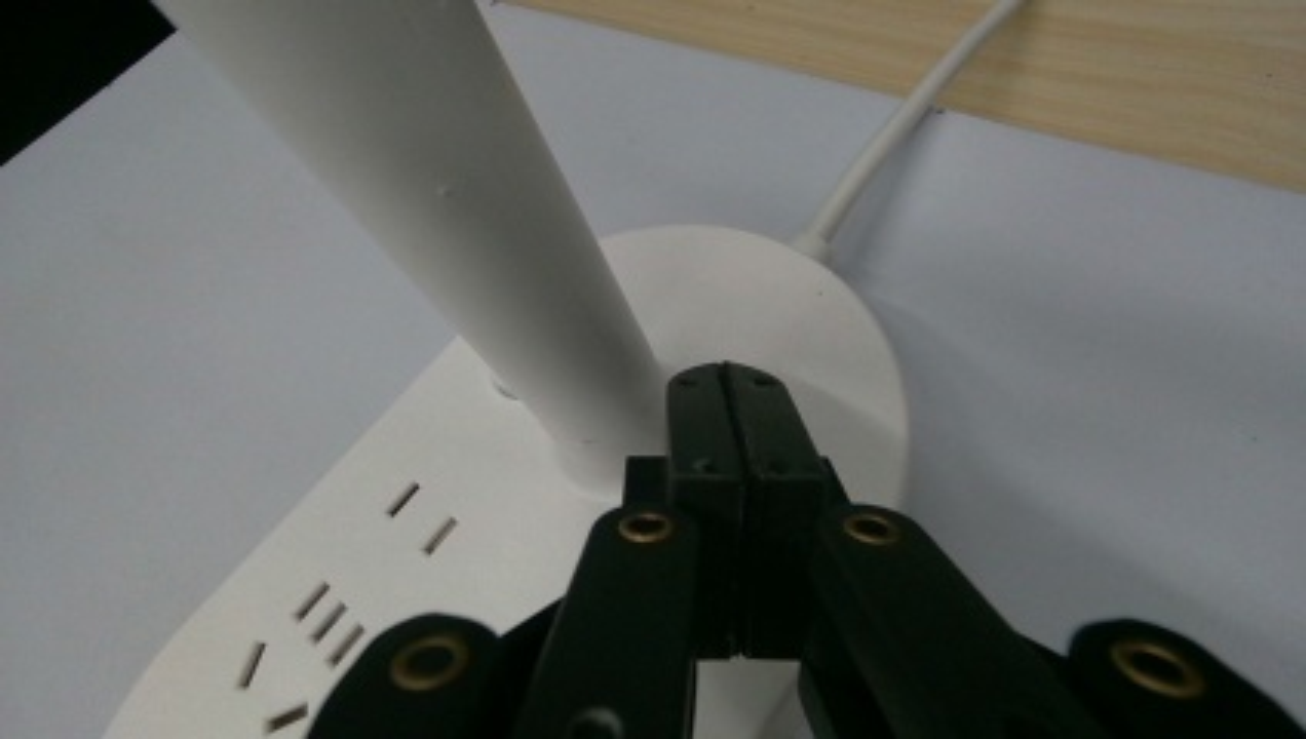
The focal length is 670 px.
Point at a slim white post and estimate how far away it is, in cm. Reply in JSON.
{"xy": [374, 78], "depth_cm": 5.5}
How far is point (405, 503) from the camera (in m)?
0.13
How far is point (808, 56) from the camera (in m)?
0.24
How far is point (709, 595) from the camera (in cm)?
7.6
